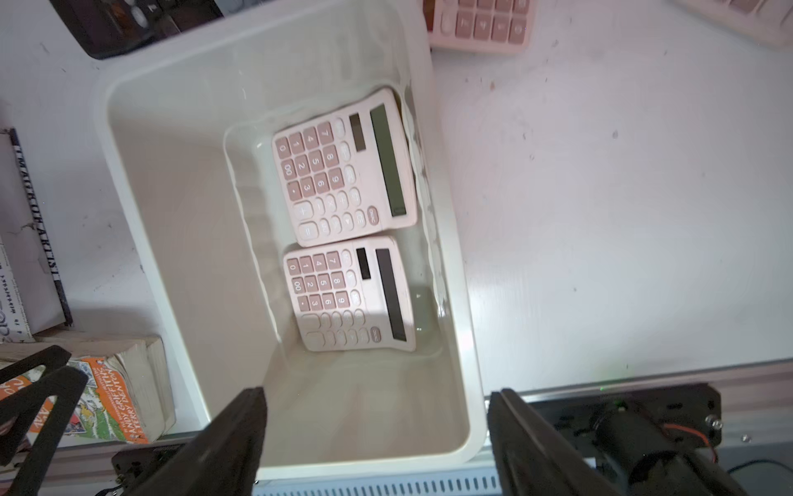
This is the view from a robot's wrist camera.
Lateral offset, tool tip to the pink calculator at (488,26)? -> right 9.3 centimetres
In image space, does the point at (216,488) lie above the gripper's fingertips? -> no
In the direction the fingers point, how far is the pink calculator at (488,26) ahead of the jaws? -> 24.4 centimetres
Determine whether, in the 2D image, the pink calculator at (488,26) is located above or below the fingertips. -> above
